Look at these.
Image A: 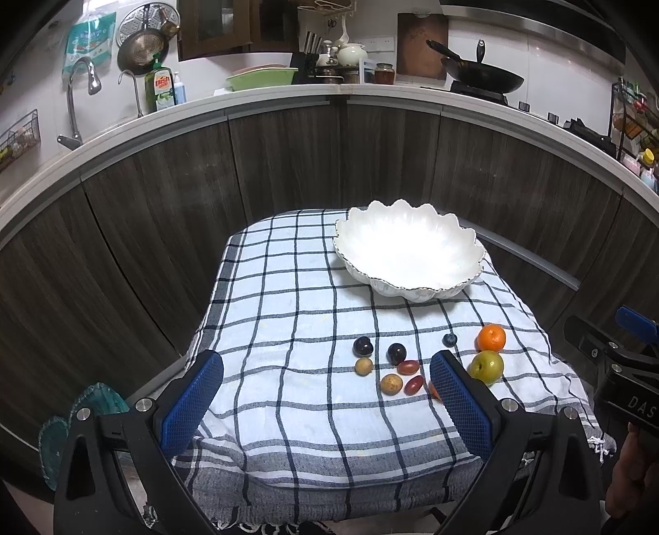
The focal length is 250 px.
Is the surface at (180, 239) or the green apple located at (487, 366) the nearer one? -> the green apple located at (487, 366)
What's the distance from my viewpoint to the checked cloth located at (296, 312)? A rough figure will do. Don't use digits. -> forty centimetres
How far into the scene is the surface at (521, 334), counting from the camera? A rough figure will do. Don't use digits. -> thirty-two centimetres
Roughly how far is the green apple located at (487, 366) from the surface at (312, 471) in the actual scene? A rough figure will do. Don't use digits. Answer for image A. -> twenty-four centimetres
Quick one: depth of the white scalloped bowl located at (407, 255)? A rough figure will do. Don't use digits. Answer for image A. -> forty-nine centimetres
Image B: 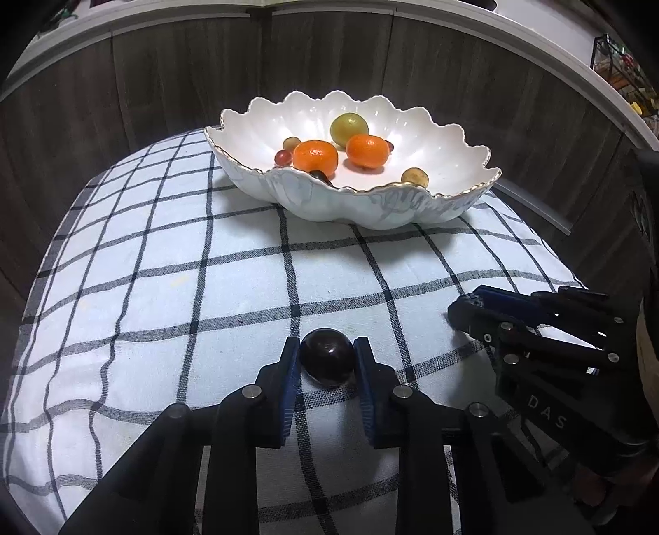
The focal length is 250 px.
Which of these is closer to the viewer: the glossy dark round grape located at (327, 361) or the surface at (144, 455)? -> the surface at (144, 455)
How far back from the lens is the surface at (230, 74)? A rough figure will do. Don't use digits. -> forty-eight centimetres
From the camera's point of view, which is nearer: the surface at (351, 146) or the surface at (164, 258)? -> the surface at (164, 258)
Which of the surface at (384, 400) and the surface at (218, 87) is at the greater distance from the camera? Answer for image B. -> the surface at (218, 87)
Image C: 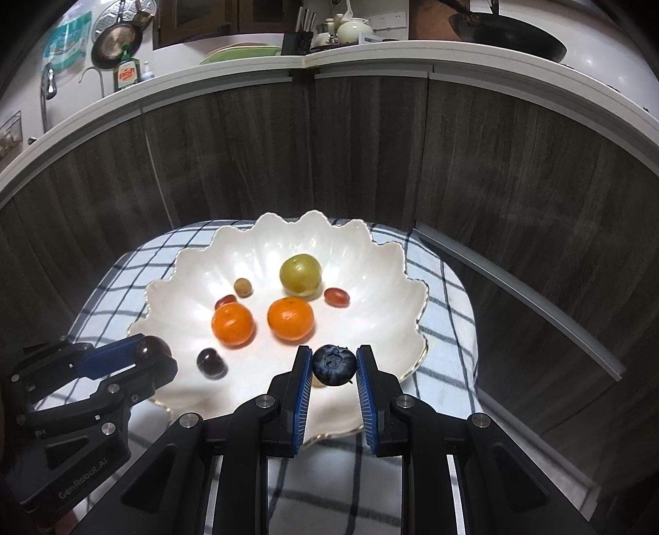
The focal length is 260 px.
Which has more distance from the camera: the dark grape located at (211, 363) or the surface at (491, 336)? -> the surface at (491, 336)
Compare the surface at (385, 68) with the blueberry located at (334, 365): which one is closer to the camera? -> the blueberry located at (334, 365)
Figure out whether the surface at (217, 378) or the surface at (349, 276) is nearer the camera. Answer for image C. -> the surface at (217, 378)
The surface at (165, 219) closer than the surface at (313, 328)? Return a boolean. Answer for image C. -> false
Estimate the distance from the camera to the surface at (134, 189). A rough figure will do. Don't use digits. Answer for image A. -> forty-three centimetres
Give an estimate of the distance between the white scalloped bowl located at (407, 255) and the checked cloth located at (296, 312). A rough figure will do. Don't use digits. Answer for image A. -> twenty-five centimetres
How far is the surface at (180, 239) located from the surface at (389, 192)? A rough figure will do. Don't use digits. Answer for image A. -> seventy centimetres
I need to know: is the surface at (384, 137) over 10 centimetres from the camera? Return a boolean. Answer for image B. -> true
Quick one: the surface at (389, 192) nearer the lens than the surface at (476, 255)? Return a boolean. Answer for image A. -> false
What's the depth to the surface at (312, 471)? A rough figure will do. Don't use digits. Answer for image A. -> twenty-two centimetres
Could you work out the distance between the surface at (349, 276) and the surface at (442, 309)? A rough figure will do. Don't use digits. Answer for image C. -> twelve centimetres
